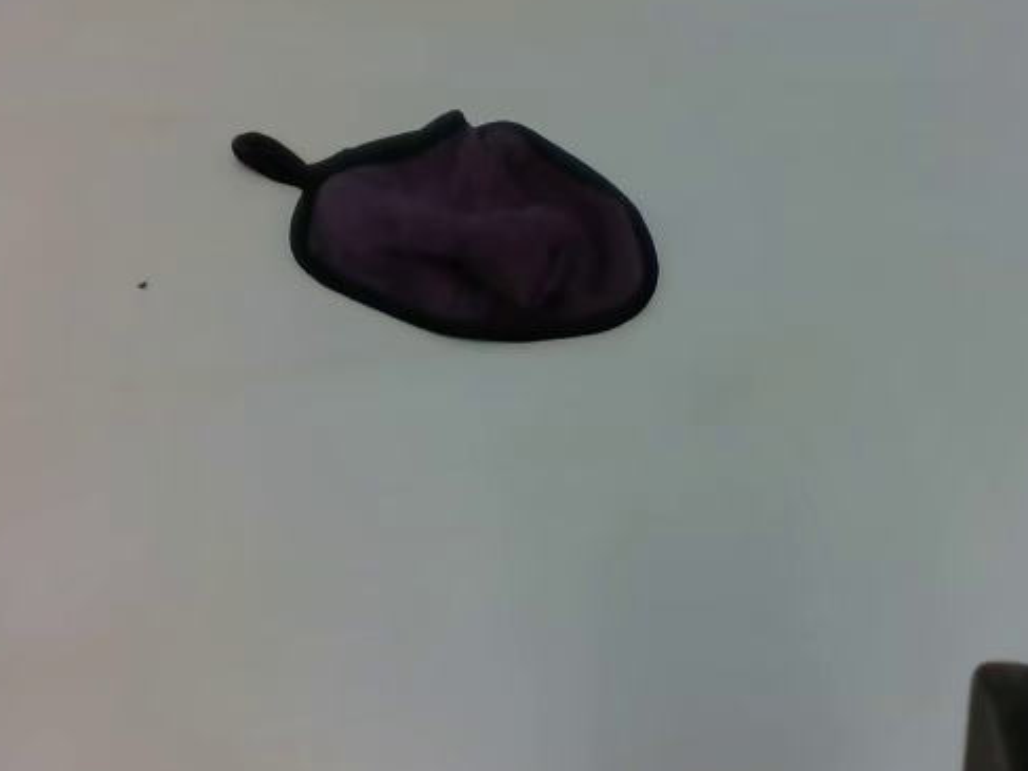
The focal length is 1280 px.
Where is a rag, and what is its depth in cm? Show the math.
Pixel: (477, 230)
Edge pixels: (291, 247), (637, 212)
Span in pixels = sqrt((637 - 291)**2 + (247 - 212)**2) = 348 px
True span ~ 15.7 cm
Distance from the camera = focal length * true span / span in pixels = 1280 * 15.7 / 348 = 57.7 cm
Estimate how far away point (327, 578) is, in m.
0.499
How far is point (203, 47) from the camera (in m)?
0.643
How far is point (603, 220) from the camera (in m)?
0.584
